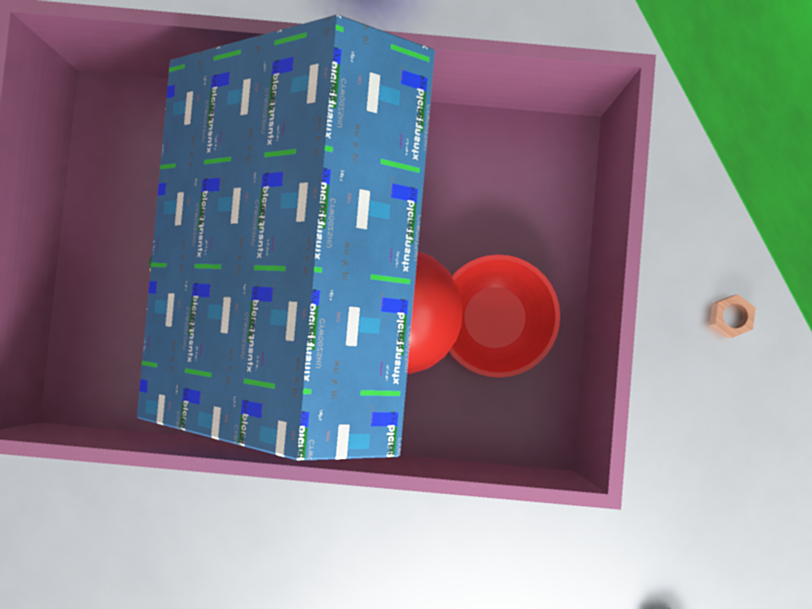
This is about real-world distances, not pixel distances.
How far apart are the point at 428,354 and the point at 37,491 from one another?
0.963 ft

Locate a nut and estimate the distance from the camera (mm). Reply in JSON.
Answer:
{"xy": [745, 316], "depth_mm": 669}

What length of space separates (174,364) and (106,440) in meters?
0.100

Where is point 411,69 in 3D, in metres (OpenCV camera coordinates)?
(0.003, -0.116, 0.486)

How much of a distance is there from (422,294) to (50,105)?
278 millimetres

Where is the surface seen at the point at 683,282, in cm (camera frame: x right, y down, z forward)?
(19.1, -1.5, 67.9)

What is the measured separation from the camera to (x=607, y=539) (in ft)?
2.197

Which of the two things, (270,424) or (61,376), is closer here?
(270,424)

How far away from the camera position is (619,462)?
553 mm

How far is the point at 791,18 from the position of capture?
0.962 metres

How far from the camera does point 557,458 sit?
2.197 feet

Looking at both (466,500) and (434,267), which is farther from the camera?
(466,500)

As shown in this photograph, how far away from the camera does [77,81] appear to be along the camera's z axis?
68.3cm

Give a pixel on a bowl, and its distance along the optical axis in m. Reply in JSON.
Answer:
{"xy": [504, 316], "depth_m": 0.671}

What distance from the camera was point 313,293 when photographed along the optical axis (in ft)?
1.478

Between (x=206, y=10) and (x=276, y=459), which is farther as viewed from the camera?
(x=206, y=10)

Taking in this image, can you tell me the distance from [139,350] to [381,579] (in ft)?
0.745

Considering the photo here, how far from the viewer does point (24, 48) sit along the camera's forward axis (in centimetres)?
59.1

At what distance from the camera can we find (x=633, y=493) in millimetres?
671
